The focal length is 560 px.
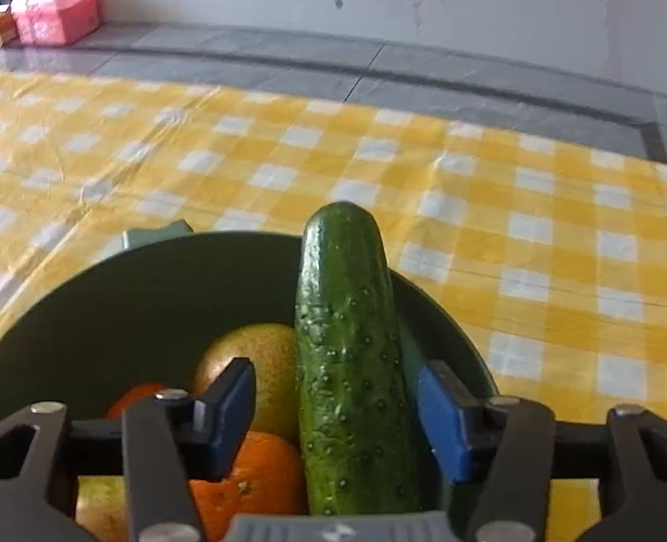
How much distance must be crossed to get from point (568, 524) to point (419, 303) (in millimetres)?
124

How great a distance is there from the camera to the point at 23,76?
0.57 m

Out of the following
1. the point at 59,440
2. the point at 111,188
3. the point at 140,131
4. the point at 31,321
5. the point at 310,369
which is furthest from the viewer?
the point at 140,131

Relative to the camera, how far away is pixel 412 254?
352 millimetres

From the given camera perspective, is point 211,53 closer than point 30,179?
No

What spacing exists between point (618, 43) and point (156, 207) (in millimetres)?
1444

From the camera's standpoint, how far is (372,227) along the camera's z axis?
0.708 ft

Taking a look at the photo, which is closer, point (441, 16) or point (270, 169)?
point (270, 169)

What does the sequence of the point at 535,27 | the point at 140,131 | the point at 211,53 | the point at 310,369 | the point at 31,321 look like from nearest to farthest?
the point at 310,369, the point at 31,321, the point at 140,131, the point at 535,27, the point at 211,53

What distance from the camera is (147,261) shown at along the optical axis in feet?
0.79

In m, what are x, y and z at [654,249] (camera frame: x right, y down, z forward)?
(0.221, -0.012, 0.351)

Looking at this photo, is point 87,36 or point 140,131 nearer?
point 140,131

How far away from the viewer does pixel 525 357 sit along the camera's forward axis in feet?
0.96

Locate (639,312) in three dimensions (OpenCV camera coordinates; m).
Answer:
(0.184, 0.027, 0.311)

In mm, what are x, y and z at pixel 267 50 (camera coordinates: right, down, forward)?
(-193, -638, 1577)

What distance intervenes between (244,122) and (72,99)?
0.20m

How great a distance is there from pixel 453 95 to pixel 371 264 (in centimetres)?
126.8

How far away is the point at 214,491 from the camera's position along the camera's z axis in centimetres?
17.2

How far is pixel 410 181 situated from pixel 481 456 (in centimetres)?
33.2

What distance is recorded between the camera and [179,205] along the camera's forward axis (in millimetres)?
392

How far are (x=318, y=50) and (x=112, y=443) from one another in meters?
1.61

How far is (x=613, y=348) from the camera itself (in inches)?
11.57

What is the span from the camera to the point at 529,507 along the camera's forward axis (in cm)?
6.3
